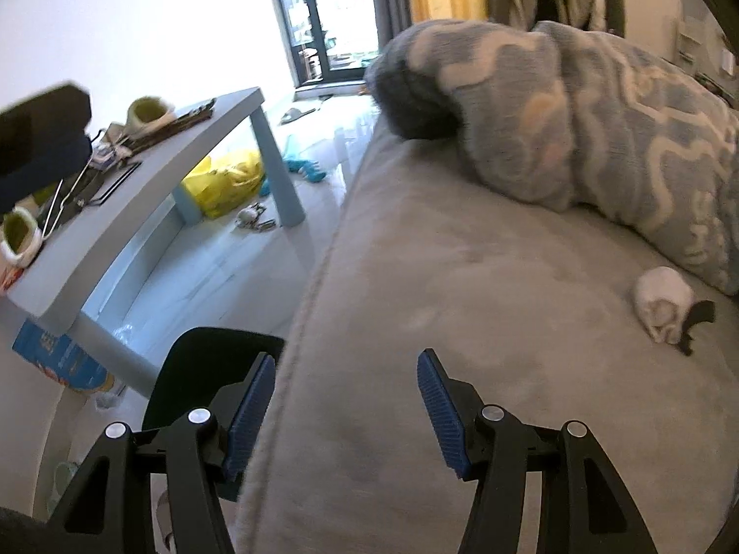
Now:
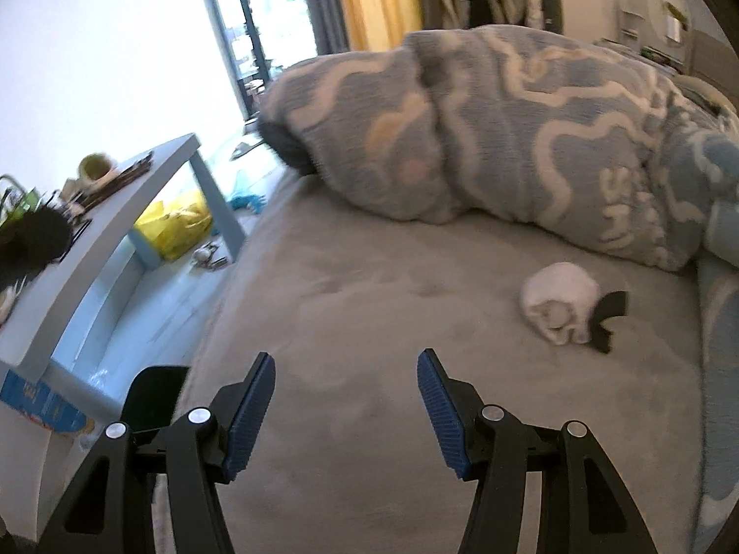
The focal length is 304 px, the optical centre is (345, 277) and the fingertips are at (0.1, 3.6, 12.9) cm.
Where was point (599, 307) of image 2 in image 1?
[691, 312]
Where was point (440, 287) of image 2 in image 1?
[569, 273]
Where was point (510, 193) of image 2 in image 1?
[627, 195]
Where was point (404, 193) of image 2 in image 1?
[539, 174]
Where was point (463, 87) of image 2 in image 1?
[595, 86]
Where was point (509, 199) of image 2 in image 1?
[625, 200]
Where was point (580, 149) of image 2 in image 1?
[680, 168]
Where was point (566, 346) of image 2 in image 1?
[662, 344]
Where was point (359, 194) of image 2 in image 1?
[493, 166]
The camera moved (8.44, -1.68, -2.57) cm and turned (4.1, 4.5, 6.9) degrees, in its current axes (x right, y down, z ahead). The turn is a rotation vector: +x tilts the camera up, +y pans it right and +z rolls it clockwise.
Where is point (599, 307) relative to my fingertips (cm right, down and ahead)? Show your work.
Match in image 1: (691, 312)
Lens distortion: too large to triangulate
Estimated depth ≈ 15.6 cm
Right of the camera ≈ 17.7 cm
Down from the camera ≈ 2.1 cm
Offset = (right, down, depth) − fingertips = (17.7, 2.1, 15.6) − (0.1, 3.6, 12.9) = (17.6, -1.5, 2.7) cm
Between the fingers? no
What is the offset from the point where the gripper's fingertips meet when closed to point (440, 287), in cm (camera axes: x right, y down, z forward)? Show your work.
Match in image 1: (569, 273)
Lens distortion: too large to triangulate
Estimated depth ≈ 22.7 cm
Right of the camera ≈ 7.3 cm
Down from the camera ≈ 0.8 cm
Offset = (right, down, depth) − fingertips = (7.3, 0.8, 22.7) − (0.1, 3.6, 12.9) = (7.2, -2.8, 9.8) cm
Between the fingers? no
